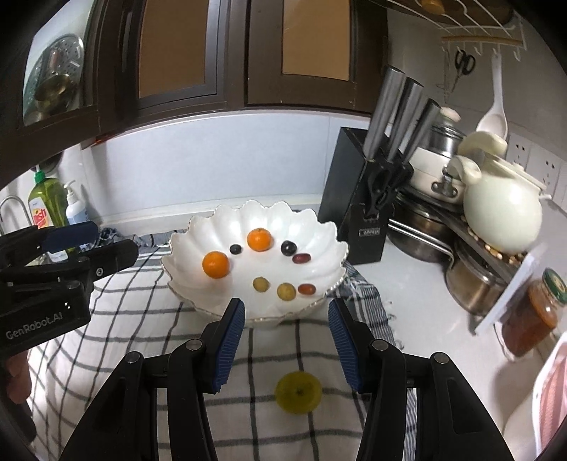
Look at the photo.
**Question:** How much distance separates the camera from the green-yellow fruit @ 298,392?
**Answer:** 174 millimeters.

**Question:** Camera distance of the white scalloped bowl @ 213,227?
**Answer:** 403 millimeters.

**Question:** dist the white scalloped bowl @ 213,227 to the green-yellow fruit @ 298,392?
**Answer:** 326 millimeters.

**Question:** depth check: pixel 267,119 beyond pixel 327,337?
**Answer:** Yes.

